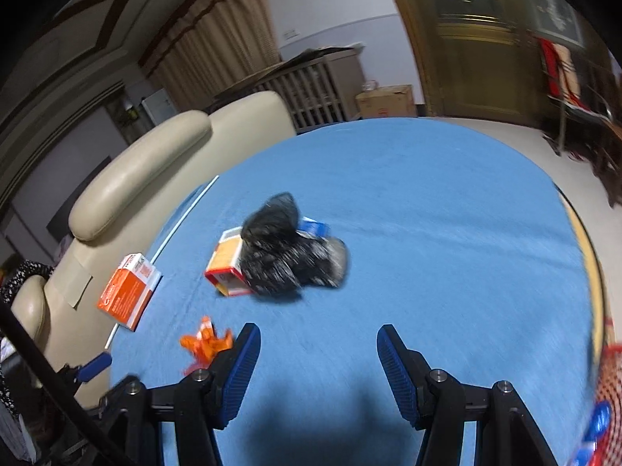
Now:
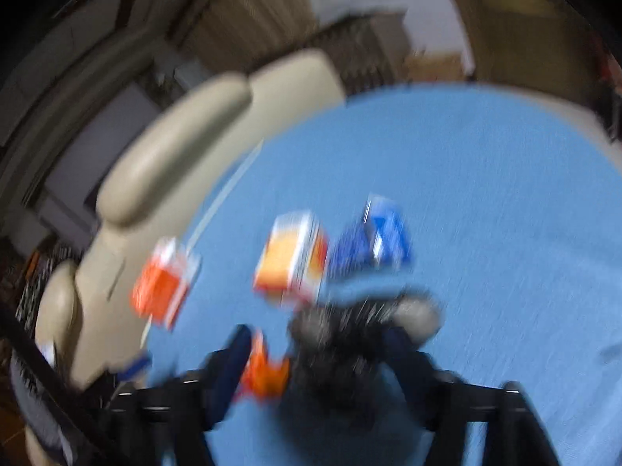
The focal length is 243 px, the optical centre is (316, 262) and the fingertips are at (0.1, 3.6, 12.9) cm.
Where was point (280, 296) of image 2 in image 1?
[227, 286]
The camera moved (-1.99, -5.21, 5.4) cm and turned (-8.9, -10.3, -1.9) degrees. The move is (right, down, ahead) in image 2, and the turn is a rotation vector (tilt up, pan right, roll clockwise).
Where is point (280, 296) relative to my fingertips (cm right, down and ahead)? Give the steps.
In image 1: (227, 286)
Lens distortion: small
Without the rotation = (227, 286) rotated by (8.9, 10.3, 1.9) degrees = (274, 246)
Shift in y = 246 - 296 = -50 px
Pixels from centre = 246 - 262 = -16 px
Depth = (focal length * move down - pixels from centre * move ahead) / shift = (243 * (-5.21) - (-16) * 5.4) / (-50) = (-1266.03 - (-86.4)) / (-50) = -1179.63 / (-50) = 23.6 cm
Right of the camera = (x - centre x) * depth / focal length = (280 - 316) * 23.6 / 243 = -3.5 cm
Down from the camera = (y - centre y) * depth / focal length = (296 - 262) * 23.6 / 243 = 3.3 cm
Offset = (right, down, depth) - fingertips = (-3.5, 3.3, 23.6) - (0.1, 3.6, 12.9) = (-3.6, -0.3, 10.7) cm
Between the fingers? no
